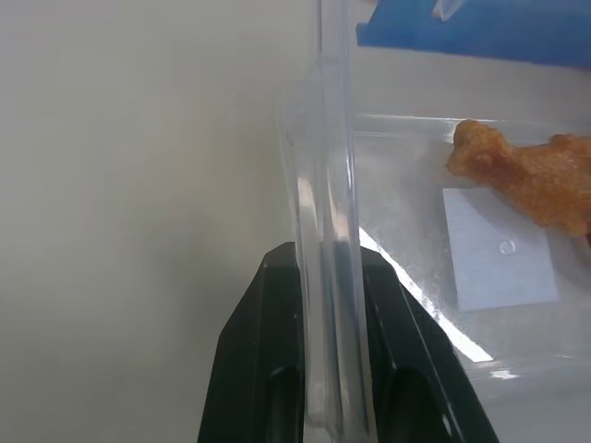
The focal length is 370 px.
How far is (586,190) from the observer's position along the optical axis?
13.2 centimetres

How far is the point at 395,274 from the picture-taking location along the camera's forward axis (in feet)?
0.24

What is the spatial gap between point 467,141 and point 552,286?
6.2 centimetres

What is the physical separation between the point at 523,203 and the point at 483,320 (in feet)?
0.16

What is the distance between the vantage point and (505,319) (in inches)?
4.94

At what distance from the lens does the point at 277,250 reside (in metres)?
0.08

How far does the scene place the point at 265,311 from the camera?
65mm

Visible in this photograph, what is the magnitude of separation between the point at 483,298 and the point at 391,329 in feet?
0.26

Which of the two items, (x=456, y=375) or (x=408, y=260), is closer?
(x=456, y=375)

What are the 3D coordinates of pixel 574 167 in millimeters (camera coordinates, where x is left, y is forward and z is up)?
(-105, 135, 21)

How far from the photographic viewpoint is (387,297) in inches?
2.70

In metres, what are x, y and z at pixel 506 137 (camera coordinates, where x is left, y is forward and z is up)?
(-0.088, 0.150, 0.036)

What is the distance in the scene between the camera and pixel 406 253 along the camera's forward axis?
0.13 m

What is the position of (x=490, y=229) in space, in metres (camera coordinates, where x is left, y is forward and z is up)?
(-0.073, 0.135, -0.002)

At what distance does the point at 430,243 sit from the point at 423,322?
0.230 feet

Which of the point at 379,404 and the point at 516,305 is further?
the point at 516,305

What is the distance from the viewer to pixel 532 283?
13.1 centimetres

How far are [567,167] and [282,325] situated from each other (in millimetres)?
133

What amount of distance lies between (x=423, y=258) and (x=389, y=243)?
0.51 inches

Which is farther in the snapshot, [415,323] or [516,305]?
[516,305]

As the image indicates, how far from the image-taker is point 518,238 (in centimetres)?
13.6
